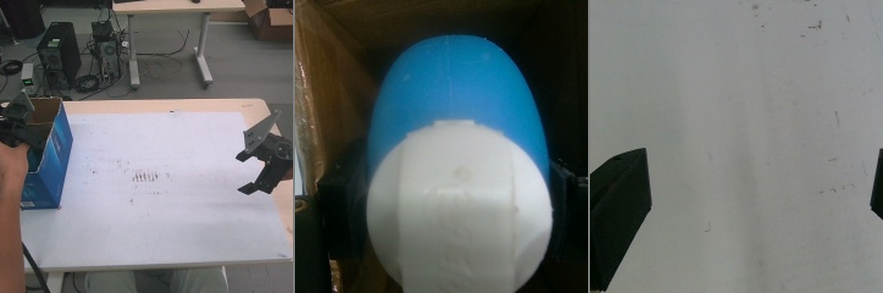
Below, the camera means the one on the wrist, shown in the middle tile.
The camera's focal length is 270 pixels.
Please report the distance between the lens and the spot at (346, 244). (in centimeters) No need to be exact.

Around 7 cm.

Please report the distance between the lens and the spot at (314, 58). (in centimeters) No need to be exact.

Around 7 cm.

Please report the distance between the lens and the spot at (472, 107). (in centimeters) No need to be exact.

Around 7 cm.

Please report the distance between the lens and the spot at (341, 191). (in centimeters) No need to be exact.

Around 7 cm.

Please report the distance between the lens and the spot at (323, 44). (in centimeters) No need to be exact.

Around 8 cm.

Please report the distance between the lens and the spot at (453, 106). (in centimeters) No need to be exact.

Around 7 cm.

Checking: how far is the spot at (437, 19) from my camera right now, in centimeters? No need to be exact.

Around 10 cm.

